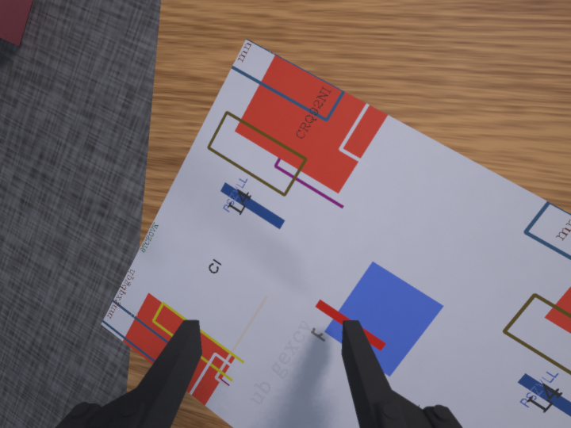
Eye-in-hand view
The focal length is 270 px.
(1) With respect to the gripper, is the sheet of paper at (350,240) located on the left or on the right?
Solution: Right.
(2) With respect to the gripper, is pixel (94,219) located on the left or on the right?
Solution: Left.
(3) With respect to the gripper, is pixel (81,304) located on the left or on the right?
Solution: Left.
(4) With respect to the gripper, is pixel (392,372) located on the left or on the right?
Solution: Right.
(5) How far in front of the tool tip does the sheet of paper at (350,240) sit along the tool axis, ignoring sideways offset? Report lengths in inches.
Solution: 1.2 in.
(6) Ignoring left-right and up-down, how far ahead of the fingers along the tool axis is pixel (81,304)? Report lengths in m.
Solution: 0.057 m.
